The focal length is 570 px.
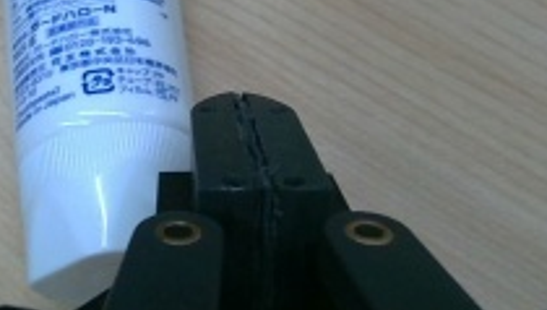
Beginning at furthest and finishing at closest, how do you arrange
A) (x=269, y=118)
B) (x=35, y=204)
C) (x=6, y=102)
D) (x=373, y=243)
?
(x=6, y=102), (x=35, y=204), (x=269, y=118), (x=373, y=243)

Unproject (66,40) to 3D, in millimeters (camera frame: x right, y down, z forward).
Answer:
(-48, -27, 124)

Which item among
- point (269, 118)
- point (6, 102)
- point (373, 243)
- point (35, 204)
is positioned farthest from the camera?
point (6, 102)

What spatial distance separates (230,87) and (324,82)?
0.083 ft

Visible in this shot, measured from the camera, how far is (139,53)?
127mm

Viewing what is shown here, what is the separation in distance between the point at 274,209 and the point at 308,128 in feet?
0.235

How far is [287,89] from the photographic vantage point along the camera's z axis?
0.502 ft

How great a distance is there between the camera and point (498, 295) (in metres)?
0.140

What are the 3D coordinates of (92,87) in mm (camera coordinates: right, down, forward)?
(-41, -15, 122)

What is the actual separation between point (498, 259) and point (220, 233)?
9.3 centimetres

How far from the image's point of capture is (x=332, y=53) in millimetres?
159

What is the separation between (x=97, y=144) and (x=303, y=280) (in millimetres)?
59

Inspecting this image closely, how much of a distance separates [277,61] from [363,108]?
2.6 centimetres

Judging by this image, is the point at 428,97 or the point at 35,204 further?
the point at 428,97

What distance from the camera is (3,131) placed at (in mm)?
139

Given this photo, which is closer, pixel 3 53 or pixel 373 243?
pixel 373 243

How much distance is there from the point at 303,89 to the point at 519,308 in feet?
0.233

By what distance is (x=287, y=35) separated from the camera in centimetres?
15.9

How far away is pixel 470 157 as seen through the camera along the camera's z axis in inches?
5.97

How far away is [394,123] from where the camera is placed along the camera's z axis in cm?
15.3

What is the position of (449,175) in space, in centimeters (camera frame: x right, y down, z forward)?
(4.3, 0.5, 14.9)

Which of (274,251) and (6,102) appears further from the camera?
(6,102)

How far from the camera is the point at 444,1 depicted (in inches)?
6.65
